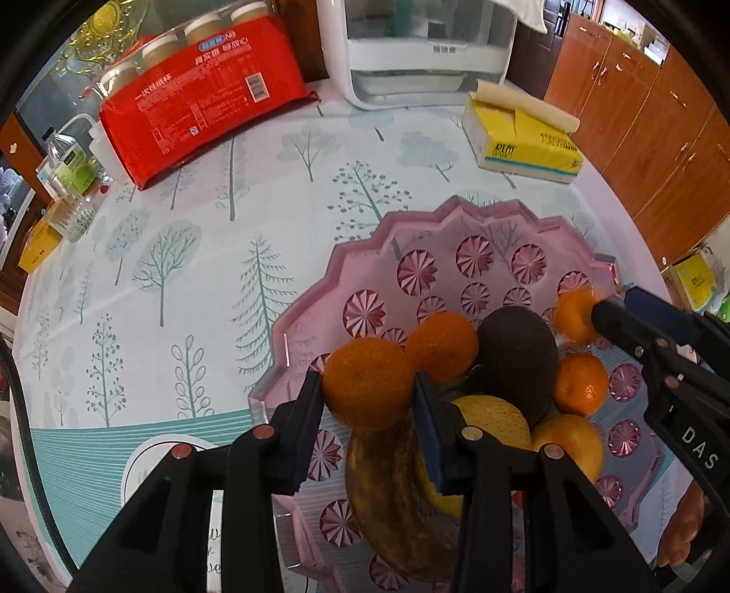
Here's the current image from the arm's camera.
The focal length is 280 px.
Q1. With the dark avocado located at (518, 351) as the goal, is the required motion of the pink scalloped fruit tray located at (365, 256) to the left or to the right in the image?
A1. right

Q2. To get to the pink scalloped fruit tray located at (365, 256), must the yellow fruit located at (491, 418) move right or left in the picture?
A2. left

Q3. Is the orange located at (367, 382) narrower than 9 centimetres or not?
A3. yes

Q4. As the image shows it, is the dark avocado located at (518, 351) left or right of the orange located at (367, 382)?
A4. right

